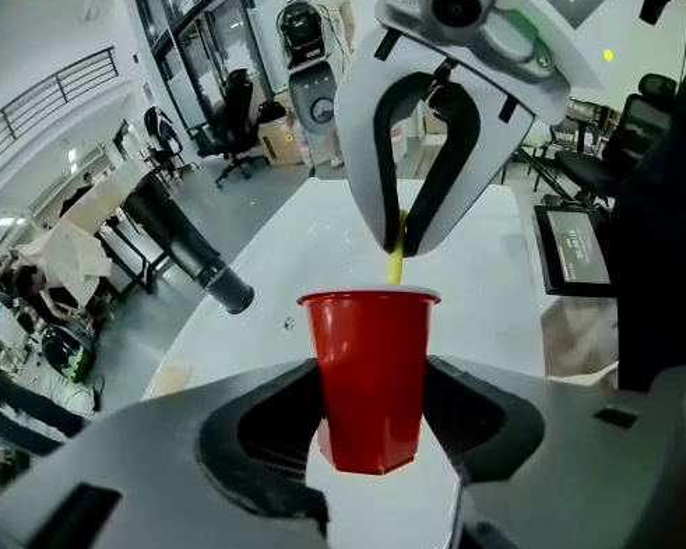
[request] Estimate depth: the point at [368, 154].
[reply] around 9.0 centimetres
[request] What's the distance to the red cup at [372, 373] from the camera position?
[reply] around 7.6 centimetres
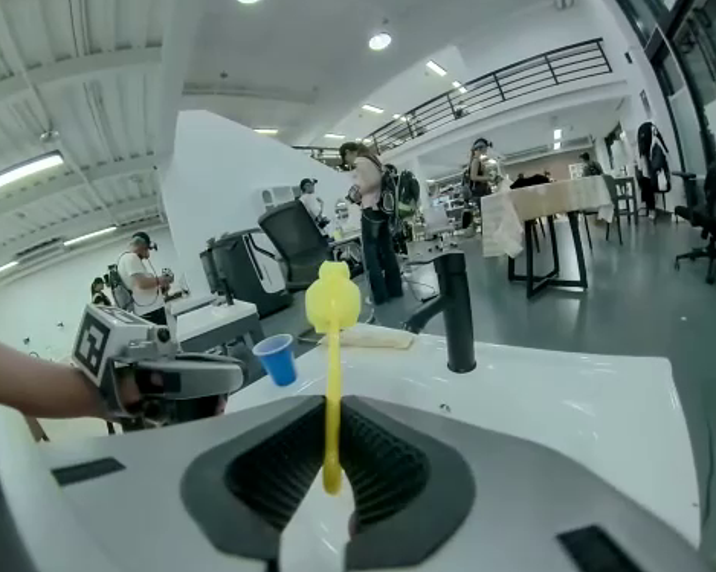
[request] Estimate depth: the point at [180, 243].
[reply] around 238.6 centimetres
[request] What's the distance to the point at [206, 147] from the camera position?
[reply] around 265.2 centimetres
